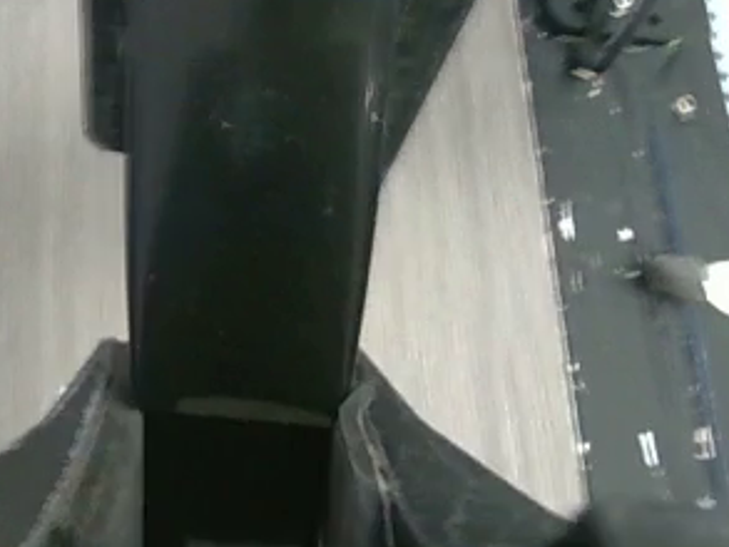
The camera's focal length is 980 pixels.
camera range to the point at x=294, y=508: 117 mm
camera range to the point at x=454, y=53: 414 mm
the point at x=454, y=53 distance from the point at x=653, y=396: 160 mm
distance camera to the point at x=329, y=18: 97 mm
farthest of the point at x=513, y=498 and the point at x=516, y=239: The point at x=516, y=239
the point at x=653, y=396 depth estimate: 400 mm
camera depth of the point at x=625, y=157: 433 mm
